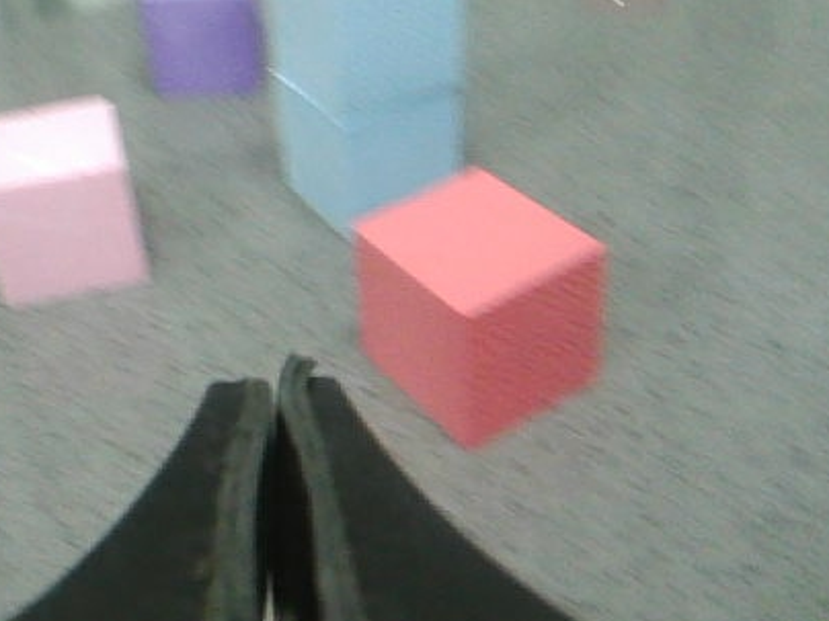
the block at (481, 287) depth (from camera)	319 millimetres
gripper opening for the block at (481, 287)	92 millimetres
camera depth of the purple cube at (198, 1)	545 millimetres
